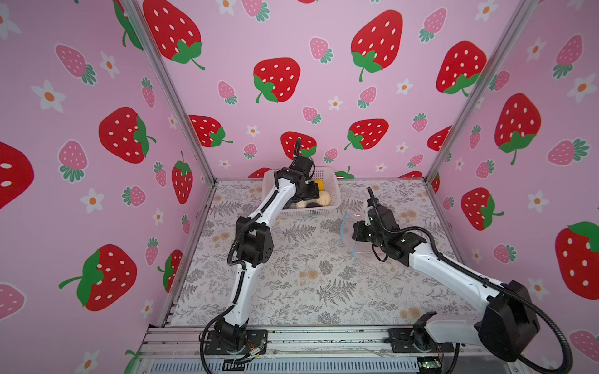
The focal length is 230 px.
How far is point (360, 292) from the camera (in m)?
0.864
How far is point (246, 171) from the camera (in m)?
1.230
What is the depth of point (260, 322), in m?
0.797
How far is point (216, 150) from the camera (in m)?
1.125
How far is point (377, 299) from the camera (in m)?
0.844
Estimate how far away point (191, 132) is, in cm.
101.6
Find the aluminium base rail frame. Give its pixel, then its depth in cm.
(165, 349), 74.4 cm
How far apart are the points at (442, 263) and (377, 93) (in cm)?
70.7
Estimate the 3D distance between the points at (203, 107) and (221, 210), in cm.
46.9
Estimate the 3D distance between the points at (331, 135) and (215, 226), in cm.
69.1
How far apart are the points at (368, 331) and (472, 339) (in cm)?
35.1
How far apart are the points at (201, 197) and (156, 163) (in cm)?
39.5
